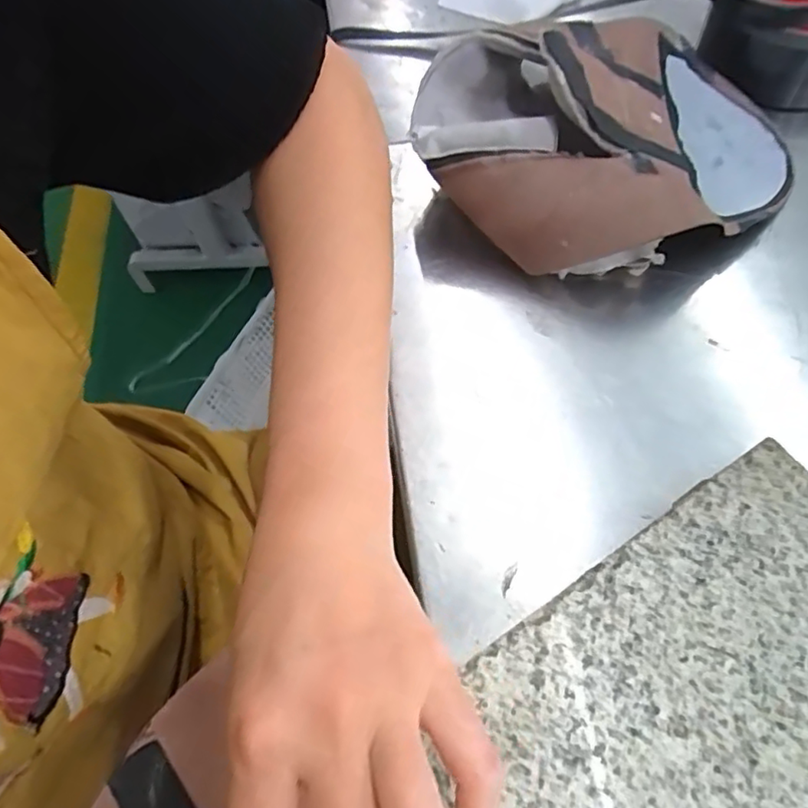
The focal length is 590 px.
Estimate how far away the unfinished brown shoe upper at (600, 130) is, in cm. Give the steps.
Edge pixels: (413, 147), (786, 147)
Real span ≈ 22.7 cm
Apparent span = 786 - 413 = 373 px
Distance = focal length * real span / apparent span = 590 * 22.7 / 373 = 35.9 cm
